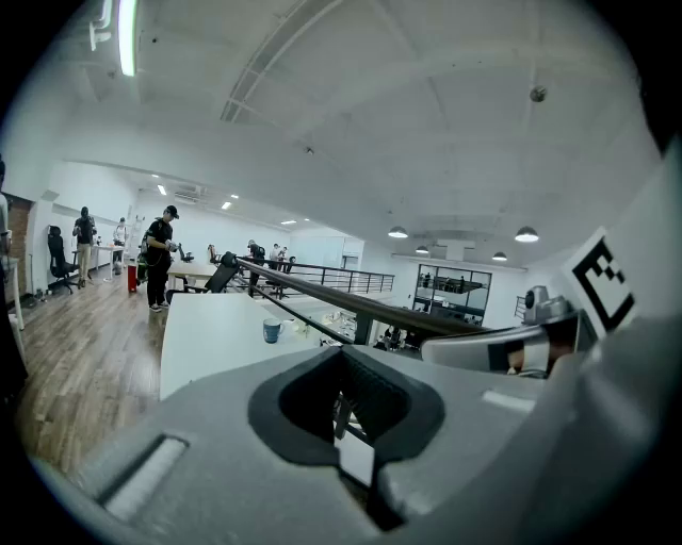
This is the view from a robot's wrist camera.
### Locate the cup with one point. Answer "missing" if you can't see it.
<272, 331>

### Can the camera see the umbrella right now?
Nope

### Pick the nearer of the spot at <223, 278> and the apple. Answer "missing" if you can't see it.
missing

